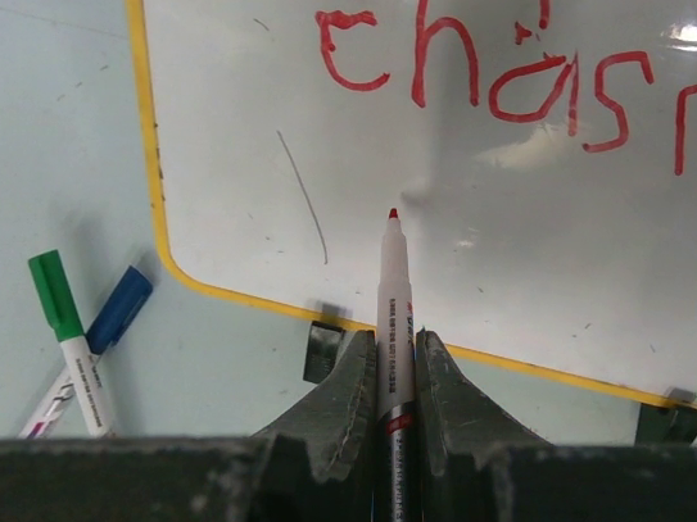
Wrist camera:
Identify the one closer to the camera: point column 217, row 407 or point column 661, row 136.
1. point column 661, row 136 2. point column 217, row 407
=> 1. point column 661, row 136
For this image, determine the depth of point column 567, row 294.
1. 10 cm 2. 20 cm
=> 2. 20 cm
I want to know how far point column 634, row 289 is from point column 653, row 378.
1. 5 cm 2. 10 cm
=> 1. 5 cm
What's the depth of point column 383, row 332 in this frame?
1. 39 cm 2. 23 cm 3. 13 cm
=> 3. 13 cm
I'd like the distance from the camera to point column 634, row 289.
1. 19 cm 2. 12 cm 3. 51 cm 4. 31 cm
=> 1. 19 cm
